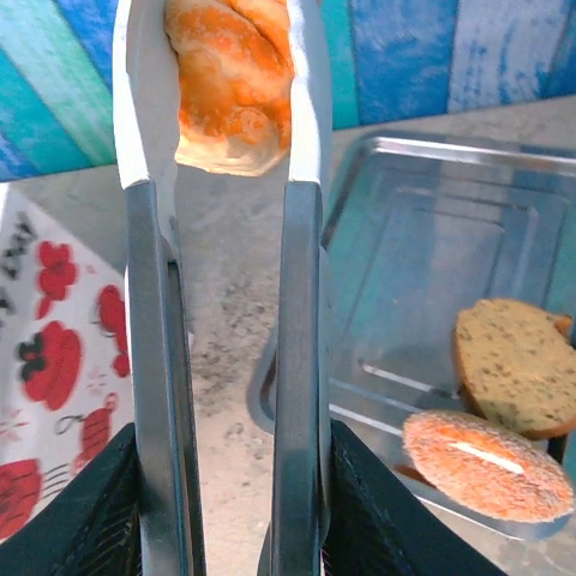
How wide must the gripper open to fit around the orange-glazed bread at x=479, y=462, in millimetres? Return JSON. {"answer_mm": 60}
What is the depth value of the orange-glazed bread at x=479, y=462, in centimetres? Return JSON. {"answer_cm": 32.0}
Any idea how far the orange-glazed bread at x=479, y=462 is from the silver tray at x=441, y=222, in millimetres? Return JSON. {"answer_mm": 237}
